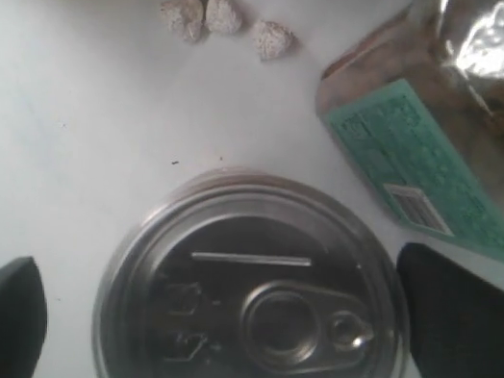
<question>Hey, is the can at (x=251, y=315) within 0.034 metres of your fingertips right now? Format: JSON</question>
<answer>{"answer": true}</answer>
